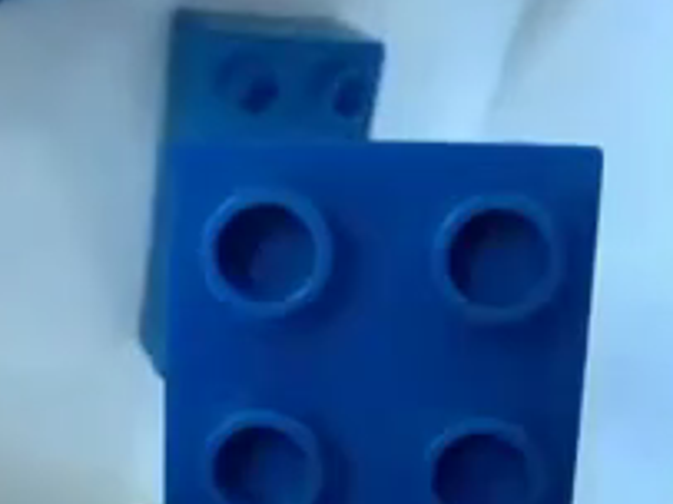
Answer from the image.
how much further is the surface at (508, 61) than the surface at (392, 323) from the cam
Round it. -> about 14cm
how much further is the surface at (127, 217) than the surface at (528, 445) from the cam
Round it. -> about 12cm
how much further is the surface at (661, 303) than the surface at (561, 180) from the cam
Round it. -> about 11cm
